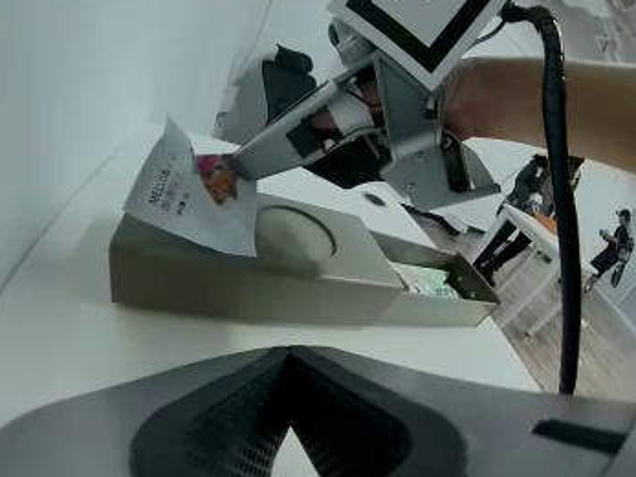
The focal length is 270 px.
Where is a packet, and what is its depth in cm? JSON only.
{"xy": [189, 193], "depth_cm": 17.9}
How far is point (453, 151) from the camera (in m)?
0.160
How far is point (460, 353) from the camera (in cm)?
29.0
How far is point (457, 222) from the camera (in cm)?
309.9
